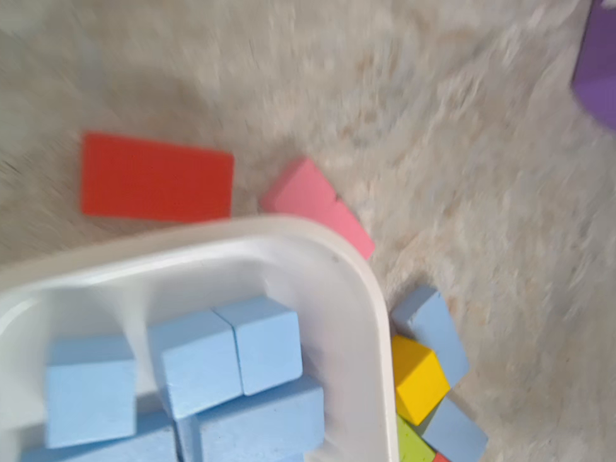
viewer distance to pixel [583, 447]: 37.7 centimetres.
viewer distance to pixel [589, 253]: 34.7 centimetres.
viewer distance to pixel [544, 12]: 29.0 centimetres.
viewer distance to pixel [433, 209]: 25.7 centimetres.
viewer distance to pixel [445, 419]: 25.8 centimetres.
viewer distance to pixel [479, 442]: 27.9 centimetres.
